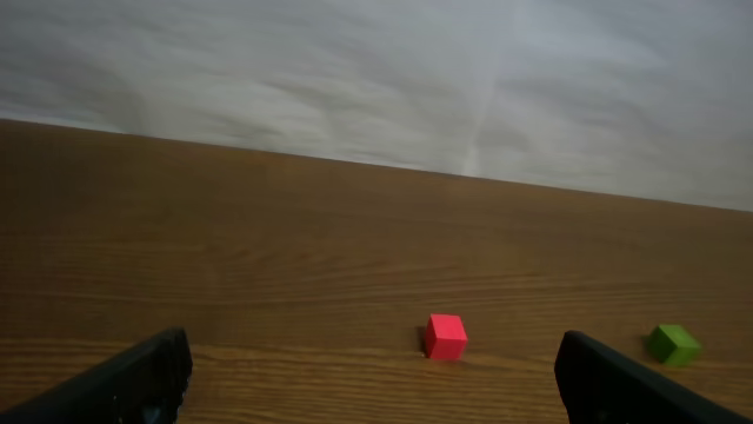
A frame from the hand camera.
Q1. left or right to line up w/ the red cube at (x=445, y=333)? Tell me briefly.
A1. Right, that's it.

Q2. What advance is still needed to bring the fingertips level with the red cube at (x=445, y=333)? Tell me briefly.
A2. Still 16.3 cm.

Q3. Are the gripper fingertips closer than 16 cm to the green cube at (x=673, y=346)? Reply YES or NO.
A3. NO

